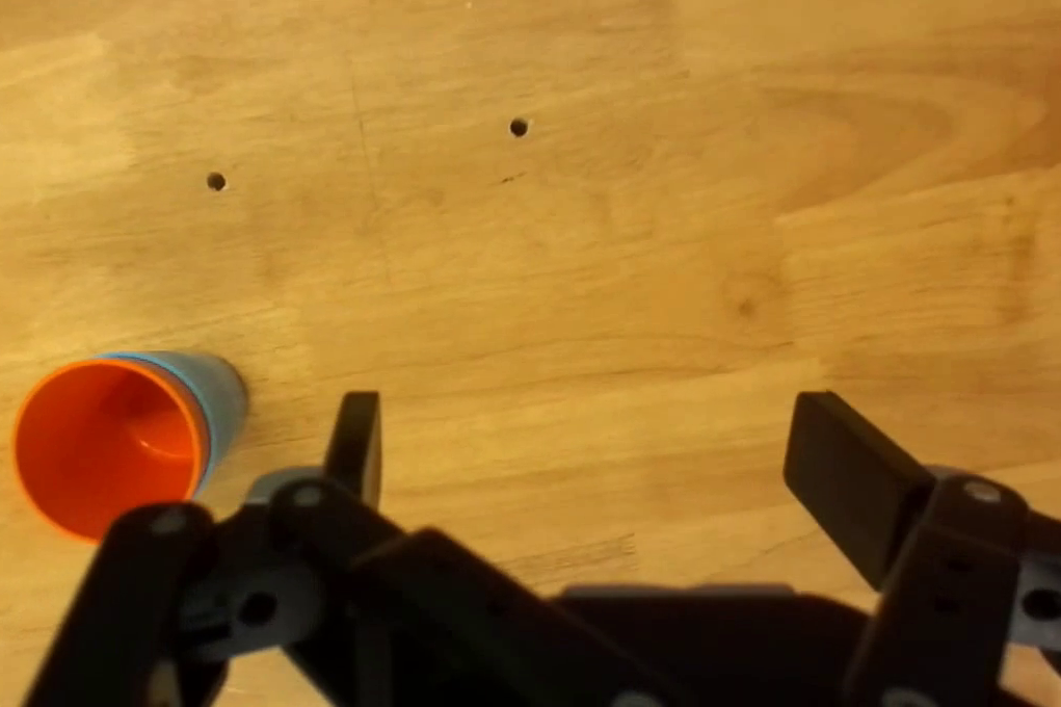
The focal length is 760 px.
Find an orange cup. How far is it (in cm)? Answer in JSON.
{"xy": [99, 459], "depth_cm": 36.3}
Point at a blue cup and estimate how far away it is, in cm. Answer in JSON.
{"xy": [223, 394], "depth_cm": 36.8}
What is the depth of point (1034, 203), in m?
0.384
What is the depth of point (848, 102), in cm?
38.3
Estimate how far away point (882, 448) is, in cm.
13.2
